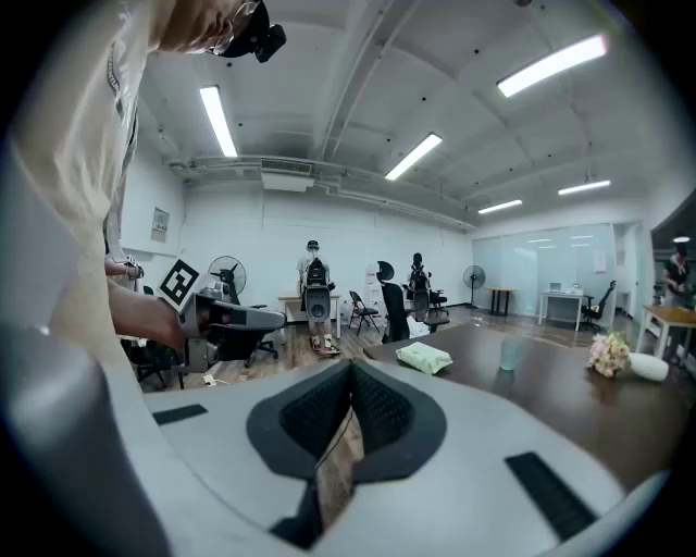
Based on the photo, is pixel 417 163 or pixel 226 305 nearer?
pixel 226 305

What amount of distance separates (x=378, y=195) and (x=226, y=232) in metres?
3.39

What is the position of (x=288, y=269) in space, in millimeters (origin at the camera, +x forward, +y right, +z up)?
(3273, -1332, 199)

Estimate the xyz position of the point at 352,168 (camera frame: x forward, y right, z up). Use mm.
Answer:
(2640, 3, 2009)

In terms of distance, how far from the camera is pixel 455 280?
16.184ft

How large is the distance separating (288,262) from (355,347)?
2143 millimetres

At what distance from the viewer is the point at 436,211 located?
159.27 inches

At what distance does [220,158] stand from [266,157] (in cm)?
115.6

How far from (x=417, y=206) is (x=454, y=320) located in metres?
2.99

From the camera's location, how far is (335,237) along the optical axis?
3.61 metres

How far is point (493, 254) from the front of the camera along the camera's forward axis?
4.27 m

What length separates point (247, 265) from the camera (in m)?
2.99

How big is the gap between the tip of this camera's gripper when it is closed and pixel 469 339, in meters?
0.92

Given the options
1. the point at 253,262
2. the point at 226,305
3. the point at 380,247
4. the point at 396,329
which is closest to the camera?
the point at 226,305

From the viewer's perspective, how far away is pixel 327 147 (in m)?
2.62

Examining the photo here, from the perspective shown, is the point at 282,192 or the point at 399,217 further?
the point at 399,217

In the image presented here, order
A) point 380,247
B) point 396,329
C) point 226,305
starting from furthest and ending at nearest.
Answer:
point 380,247 → point 396,329 → point 226,305

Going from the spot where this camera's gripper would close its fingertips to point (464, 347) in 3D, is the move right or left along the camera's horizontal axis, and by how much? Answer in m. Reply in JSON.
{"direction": "right", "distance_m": 0.540}

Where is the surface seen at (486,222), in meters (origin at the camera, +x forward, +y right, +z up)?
(4.464, 4.520, 1.904)

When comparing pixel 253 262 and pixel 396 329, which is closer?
pixel 396 329

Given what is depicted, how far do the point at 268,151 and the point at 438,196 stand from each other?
14.861 ft

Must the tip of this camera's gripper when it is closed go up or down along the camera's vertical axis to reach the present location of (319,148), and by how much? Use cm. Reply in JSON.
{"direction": "up", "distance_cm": 241.3}

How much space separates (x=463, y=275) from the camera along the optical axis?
5061mm

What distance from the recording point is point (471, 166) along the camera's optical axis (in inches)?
117.57

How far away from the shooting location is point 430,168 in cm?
335.7

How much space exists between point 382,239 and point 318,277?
2.42 metres

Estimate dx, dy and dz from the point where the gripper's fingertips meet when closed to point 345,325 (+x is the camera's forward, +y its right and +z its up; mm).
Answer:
(3286, -151, -946)
